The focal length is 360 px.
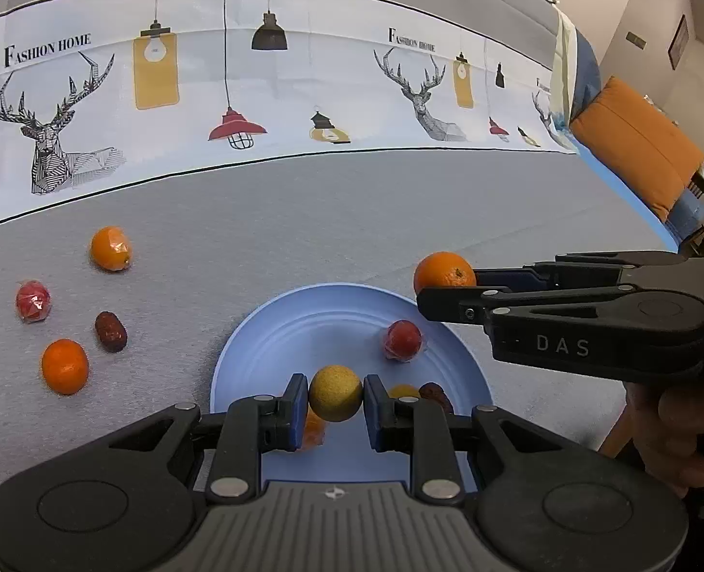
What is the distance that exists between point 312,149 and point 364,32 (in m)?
0.264

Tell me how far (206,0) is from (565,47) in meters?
1.130

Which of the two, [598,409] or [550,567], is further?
[598,409]

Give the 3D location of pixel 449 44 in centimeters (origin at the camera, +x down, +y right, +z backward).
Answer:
(-51.1, 21.1, -61.7)

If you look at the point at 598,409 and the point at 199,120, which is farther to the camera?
the point at 199,120

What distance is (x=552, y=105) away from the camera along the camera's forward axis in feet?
3.182

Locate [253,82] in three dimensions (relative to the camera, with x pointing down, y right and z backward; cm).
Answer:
(-28.8, -13.6, -43.7)

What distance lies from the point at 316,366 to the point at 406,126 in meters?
0.488

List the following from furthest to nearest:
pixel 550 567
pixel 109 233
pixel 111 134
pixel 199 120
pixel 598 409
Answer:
pixel 199 120, pixel 111 134, pixel 598 409, pixel 109 233, pixel 550 567

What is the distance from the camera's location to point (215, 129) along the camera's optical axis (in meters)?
0.412

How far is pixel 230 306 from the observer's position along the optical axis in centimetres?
27.1

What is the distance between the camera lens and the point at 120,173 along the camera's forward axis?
0.332 metres

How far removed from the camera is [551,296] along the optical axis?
0.133 m

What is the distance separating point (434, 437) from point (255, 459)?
0.139 ft

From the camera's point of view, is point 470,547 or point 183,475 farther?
point 183,475

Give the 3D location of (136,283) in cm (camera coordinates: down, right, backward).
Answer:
(-0.3, -17.6, -25.8)

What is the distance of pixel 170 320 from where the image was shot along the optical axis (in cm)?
24.7

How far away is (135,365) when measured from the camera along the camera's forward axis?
0.214m

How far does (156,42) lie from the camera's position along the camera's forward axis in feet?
1.117

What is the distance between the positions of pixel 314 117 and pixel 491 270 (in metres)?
0.403

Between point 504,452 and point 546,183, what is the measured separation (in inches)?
29.31

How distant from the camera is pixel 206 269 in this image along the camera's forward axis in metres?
0.287

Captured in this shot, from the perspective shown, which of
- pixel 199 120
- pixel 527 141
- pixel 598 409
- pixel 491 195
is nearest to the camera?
pixel 598 409
